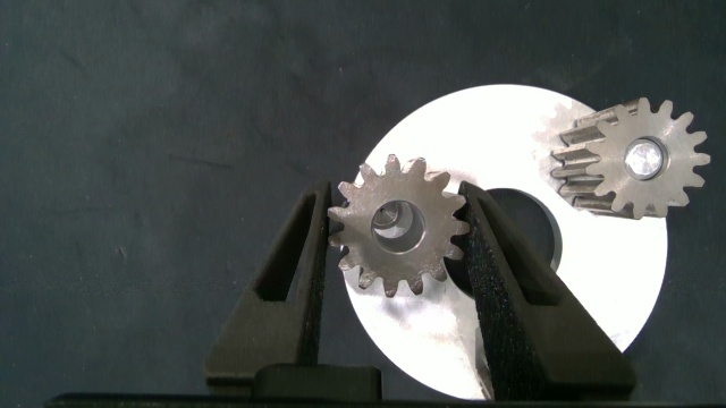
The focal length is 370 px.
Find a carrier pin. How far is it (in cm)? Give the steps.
Position in the image: (644, 158)
Edge pixels: (626, 150), (661, 168)
Size in pixels = √((661 − 626)² + (168 − 150)²) = 39 px
Real size ≈ 1.3 cm
Distance from the camera = focal length × real size / size in pixels = 370 × 1.3 / 39 = 12.3 cm
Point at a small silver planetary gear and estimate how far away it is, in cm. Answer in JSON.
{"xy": [399, 227], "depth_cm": 11.7}
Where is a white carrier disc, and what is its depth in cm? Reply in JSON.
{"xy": [597, 288], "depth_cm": 15.5}
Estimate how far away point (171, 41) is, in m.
0.16
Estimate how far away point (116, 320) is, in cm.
17.1
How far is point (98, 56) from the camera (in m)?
0.17
